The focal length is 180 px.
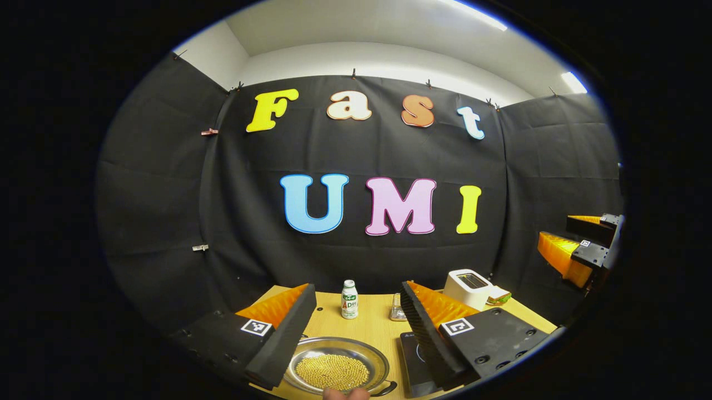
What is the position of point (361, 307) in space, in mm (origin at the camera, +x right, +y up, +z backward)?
(25, -521, -659)

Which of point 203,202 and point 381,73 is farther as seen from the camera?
point 381,73

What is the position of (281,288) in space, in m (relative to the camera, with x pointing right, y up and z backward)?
(-0.395, -0.515, -0.785)

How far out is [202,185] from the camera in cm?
77.9

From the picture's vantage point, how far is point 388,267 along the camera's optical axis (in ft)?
2.723

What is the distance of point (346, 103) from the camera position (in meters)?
0.868

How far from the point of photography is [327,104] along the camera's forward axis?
2.838ft

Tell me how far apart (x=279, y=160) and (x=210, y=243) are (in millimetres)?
689

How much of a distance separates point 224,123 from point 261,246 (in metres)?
0.963

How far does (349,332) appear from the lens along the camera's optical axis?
47.9 centimetres

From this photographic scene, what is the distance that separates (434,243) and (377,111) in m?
0.864

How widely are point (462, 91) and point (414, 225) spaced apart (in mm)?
1214

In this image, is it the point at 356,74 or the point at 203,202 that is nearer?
the point at 203,202

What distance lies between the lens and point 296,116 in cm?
85.8

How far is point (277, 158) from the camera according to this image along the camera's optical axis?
2.773ft

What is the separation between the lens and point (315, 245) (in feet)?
2.738

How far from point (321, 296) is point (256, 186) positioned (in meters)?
0.718

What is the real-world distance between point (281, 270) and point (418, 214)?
0.774m

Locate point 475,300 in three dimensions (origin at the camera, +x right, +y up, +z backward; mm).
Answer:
(408, -377, -417)

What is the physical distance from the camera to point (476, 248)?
83.5 centimetres
